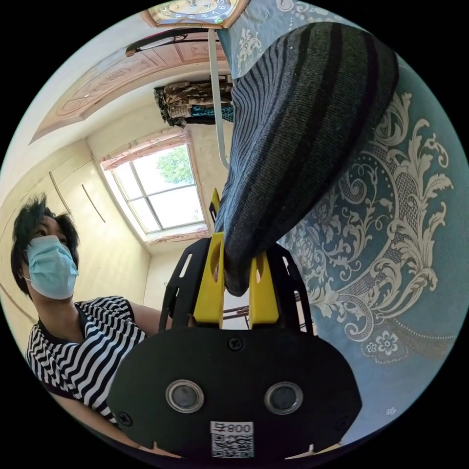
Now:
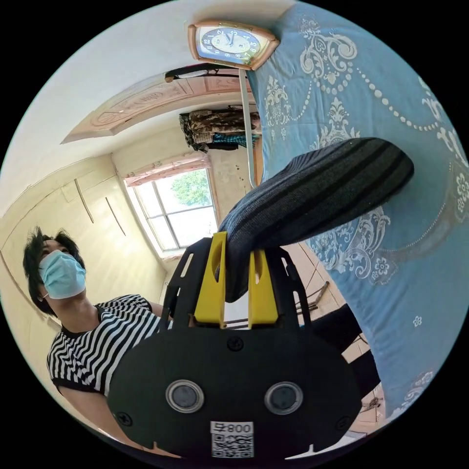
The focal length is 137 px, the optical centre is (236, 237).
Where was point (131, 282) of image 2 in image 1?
[114, 271]
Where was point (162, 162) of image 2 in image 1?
[138, 141]
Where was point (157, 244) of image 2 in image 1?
[139, 227]
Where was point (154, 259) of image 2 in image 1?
[137, 243]
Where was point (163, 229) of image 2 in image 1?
[145, 212]
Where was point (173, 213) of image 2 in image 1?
[154, 194]
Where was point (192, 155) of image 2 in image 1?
[170, 131]
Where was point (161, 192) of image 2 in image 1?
[140, 173]
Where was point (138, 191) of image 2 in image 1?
[115, 174]
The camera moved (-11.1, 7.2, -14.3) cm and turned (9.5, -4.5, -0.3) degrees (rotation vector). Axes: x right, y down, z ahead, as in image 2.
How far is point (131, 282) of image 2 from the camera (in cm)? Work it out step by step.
In image 1: (114, 271)
Lens distortion: too large to triangulate
Depth by eye ≈ 227.9 cm
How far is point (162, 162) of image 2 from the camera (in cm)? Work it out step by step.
In image 1: (138, 141)
Lens distortion: too large to triangulate
Depth by eye ≈ 215.7 cm
